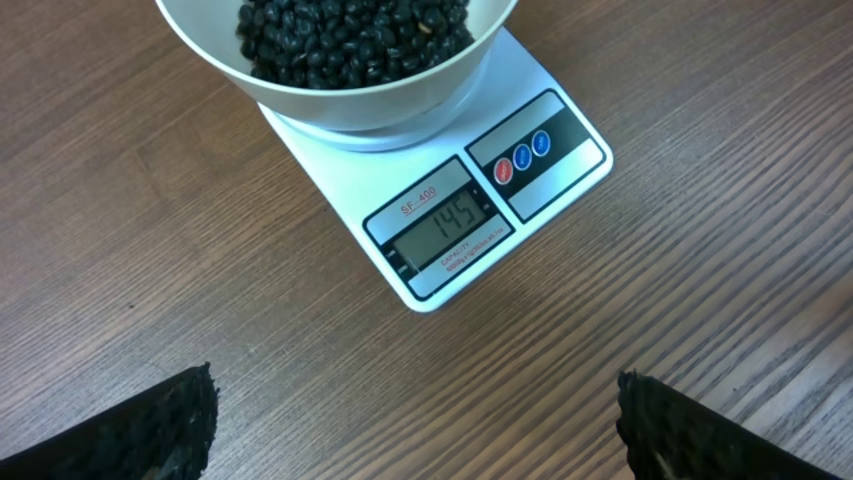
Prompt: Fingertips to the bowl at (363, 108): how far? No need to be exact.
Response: Estimated at 5 in.

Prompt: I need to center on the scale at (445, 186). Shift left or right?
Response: I'm going with right.

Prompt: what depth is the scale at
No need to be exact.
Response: About 10 in from the camera.

